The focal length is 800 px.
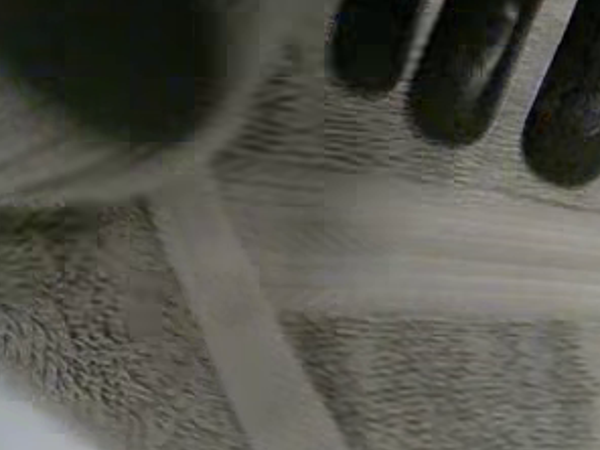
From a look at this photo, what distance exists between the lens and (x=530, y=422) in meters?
0.220

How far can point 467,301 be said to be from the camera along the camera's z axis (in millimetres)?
213

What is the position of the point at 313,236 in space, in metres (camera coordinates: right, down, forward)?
(0.003, 0.002, 0.186)

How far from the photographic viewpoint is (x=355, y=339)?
0.188m

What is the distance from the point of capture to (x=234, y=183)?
17.6 cm

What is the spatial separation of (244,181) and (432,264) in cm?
5.9

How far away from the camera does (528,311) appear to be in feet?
0.750

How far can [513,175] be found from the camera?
0.239 meters

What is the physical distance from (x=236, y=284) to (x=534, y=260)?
0.104m

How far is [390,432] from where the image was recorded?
189mm

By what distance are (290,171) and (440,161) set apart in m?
0.054

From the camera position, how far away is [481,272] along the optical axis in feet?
0.718

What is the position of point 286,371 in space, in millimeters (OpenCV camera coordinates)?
(-3, 32, 176)

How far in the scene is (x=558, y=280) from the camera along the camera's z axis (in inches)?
9.49

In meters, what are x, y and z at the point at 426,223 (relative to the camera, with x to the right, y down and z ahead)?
(0.033, 0.000, 0.210)

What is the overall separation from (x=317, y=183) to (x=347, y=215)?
11mm
